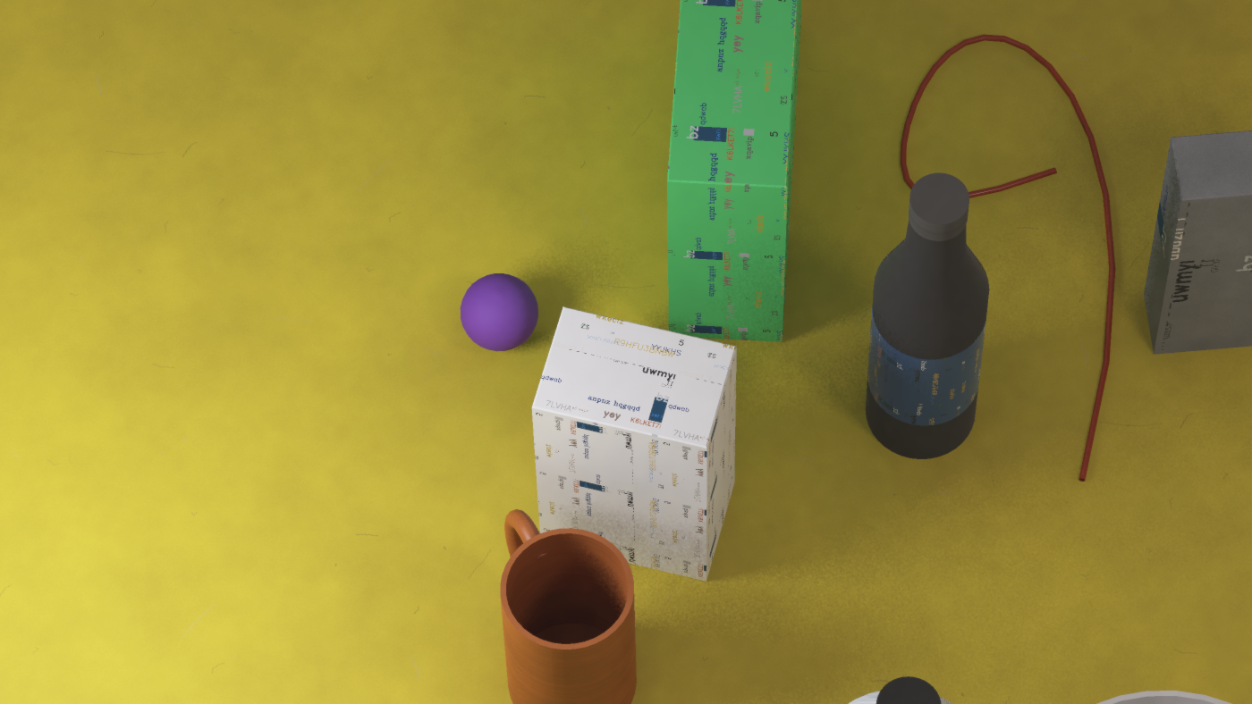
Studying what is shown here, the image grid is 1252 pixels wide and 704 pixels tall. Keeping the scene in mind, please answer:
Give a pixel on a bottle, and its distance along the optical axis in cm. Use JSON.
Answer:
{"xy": [927, 328], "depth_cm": 244.5}

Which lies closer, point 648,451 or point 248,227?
point 648,451

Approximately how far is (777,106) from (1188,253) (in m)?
0.231

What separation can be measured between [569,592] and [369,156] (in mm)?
316

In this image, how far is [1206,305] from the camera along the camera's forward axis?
2554mm

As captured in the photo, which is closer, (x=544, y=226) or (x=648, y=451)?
(x=648, y=451)

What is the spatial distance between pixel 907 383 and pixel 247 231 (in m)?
0.396

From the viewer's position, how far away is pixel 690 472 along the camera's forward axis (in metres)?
2.428

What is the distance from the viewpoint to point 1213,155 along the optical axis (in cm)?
246.2

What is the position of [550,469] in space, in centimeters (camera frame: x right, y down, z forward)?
(-3.9, 6.1, 246.8)

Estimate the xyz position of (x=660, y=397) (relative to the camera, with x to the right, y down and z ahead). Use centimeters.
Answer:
(1.8, 2.3, 241.2)

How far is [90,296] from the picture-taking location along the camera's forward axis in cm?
262.6

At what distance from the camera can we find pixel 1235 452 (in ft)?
8.435

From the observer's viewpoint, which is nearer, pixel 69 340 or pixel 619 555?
pixel 619 555

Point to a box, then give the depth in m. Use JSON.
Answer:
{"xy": [731, 167], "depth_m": 2.462}

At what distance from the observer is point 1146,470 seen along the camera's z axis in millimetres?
2566

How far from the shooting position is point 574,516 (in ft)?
8.237

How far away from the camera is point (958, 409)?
253.2 centimetres

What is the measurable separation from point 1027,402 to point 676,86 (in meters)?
0.274
